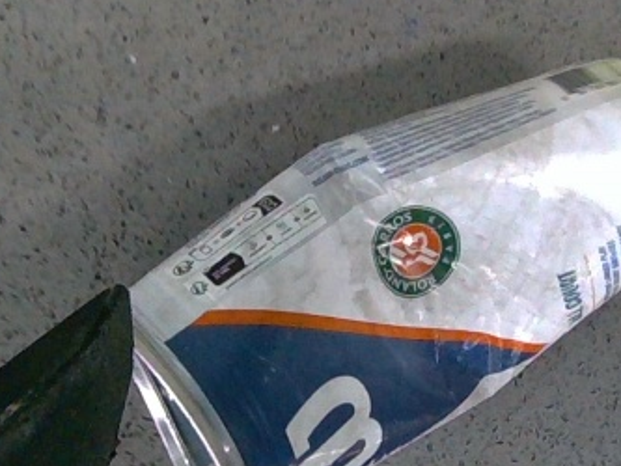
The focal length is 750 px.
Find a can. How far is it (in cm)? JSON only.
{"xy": [420, 302], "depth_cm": 20.4}
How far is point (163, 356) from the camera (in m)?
0.176
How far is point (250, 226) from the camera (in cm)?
20.6
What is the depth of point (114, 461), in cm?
23.5
